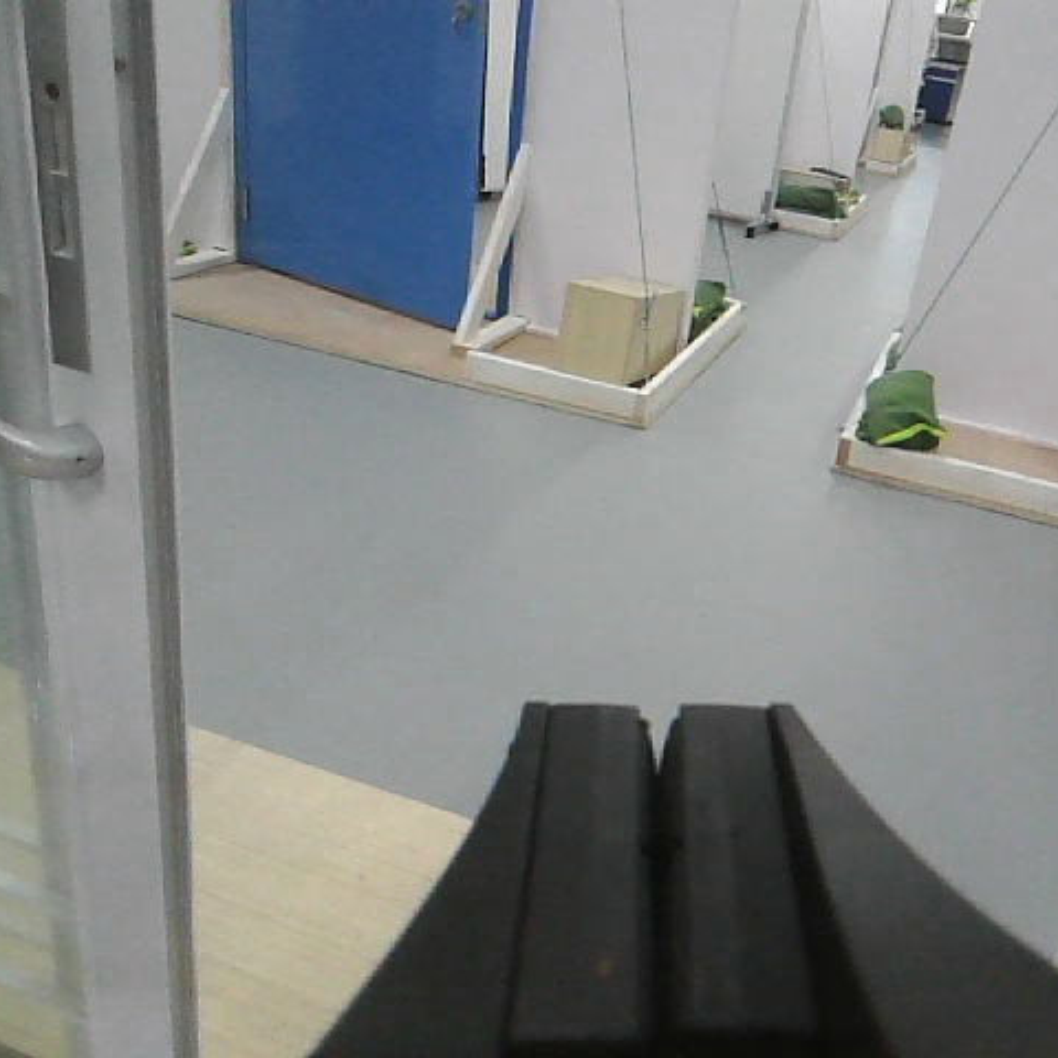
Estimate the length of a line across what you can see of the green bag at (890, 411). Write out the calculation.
Real size ≈ 18.4 cm
Edge pixels: (865, 411), (935, 411)
Size in pixels = 935 - 865 = 70 px
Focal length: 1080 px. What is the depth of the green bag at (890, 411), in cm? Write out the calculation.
Distance = focal length × real size / size in pixels = 1080 × 18.4 / 70 = 283.9 cm
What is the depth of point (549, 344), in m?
3.413
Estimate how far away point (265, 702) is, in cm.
165.9
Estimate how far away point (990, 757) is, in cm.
178.7
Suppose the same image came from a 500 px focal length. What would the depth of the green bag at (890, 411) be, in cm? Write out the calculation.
Distance = focal length × real size / size in pixels = 500 × 18.4 / 70 = 131.4 cm
